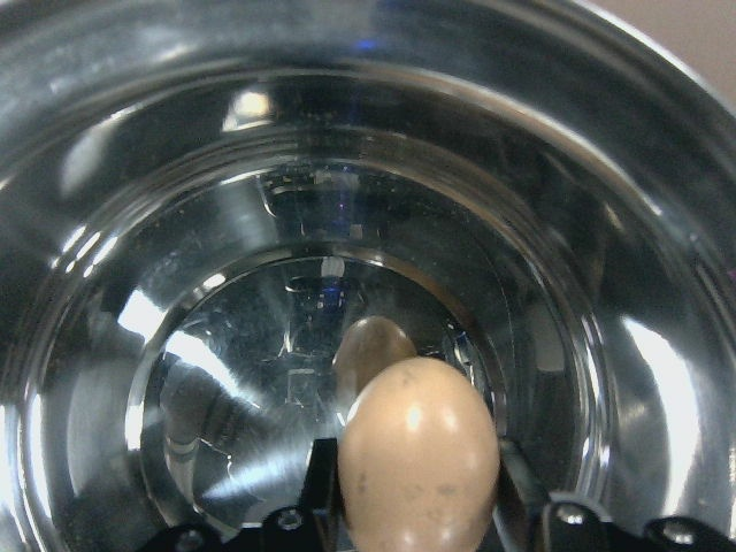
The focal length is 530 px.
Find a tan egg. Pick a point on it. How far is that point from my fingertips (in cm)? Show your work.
Where the fingertips would meet: pixel (412, 468), depth ≈ 16.0 cm
Tan egg: pixel (374, 344), depth ≈ 18.8 cm
Forward = object depth − fingertip depth = 18.8 − 16.0 = 2.8 cm
Right of the fingertips ≈ -1.1 cm
Down from the fingertips ≈ -3.4 cm
Straight-line distance = √(forward² + right² + down²) = √(2.8² + (-1.1)² + (-3.4)²) = 4.5 cm
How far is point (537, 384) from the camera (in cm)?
18.0
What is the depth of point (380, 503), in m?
0.124
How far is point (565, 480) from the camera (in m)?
0.173
